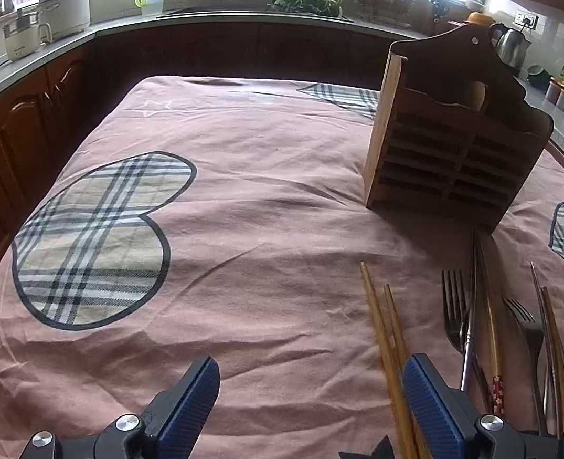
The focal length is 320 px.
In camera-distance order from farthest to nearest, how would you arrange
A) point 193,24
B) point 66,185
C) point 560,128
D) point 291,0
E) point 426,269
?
point 291,0 → point 193,24 → point 560,128 → point 66,185 → point 426,269

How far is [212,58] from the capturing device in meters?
1.166

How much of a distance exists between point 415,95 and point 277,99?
278 millimetres

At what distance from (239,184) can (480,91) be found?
220 mm

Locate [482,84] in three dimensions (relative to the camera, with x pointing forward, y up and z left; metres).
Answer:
(0.199, 0.119, -0.151)

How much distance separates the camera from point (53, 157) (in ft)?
3.161

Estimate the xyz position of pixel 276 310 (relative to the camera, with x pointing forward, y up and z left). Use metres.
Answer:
(0.196, -0.050, 0.004)

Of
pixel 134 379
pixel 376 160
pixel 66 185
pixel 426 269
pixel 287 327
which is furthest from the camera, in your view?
pixel 66 185

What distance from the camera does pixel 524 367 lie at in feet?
0.556

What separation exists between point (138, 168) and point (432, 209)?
0.939 ft

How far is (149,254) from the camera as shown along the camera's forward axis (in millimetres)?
219

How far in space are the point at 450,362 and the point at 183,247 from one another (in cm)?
20.0

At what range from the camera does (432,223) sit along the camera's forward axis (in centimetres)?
27.5

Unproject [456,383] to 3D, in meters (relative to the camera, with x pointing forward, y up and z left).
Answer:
(0.165, -0.094, -0.109)

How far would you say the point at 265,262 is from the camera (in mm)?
223

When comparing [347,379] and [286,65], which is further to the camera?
[286,65]

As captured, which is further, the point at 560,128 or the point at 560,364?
the point at 560,128

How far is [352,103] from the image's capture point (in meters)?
0.462

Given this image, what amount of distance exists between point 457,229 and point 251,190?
193 mm

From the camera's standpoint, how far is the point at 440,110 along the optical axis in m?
0.214

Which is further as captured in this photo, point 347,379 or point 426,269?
point 426,269

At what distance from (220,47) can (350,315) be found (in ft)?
4.124

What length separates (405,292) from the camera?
21.6 cm
